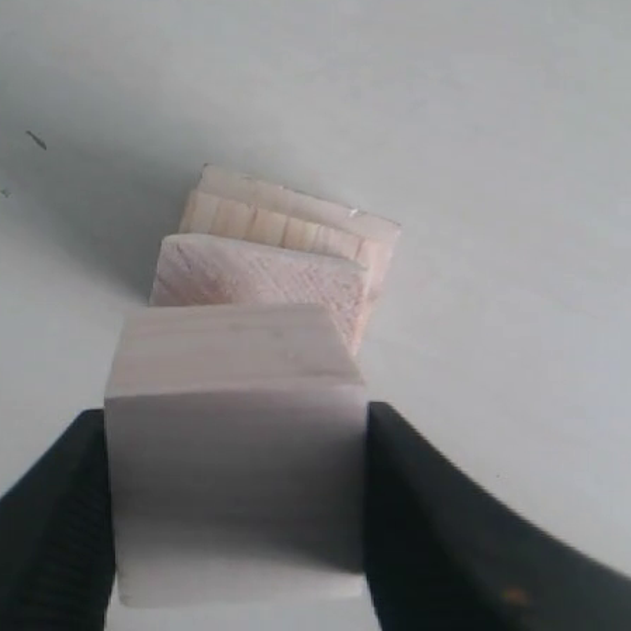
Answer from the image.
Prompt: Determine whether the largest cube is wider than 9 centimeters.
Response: no

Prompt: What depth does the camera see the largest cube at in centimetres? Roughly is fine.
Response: 11 centimeters

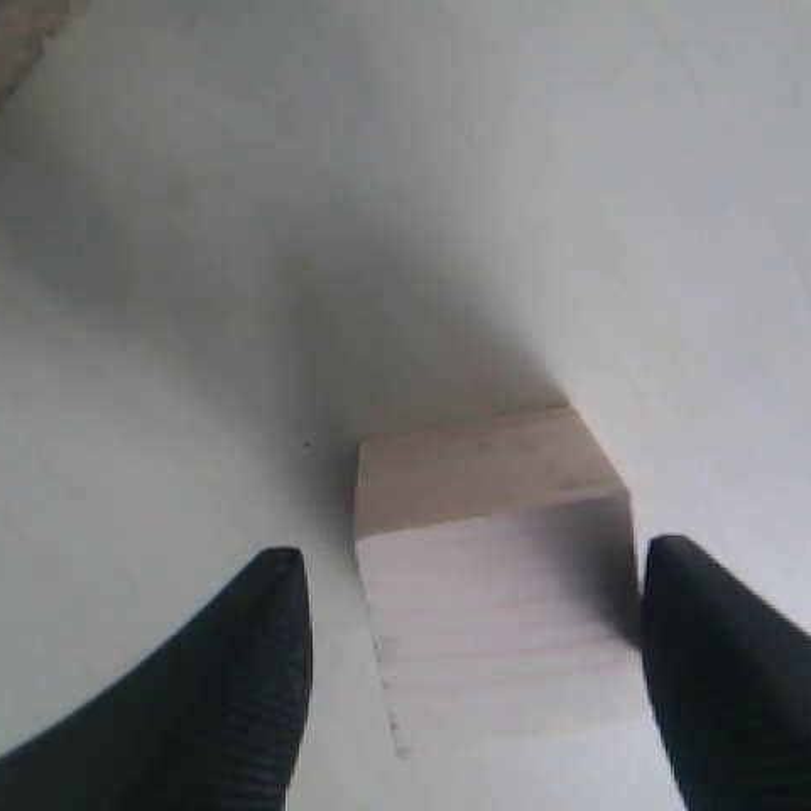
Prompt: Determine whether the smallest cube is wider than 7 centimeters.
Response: no

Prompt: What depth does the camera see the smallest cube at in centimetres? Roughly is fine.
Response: 12 centimeters

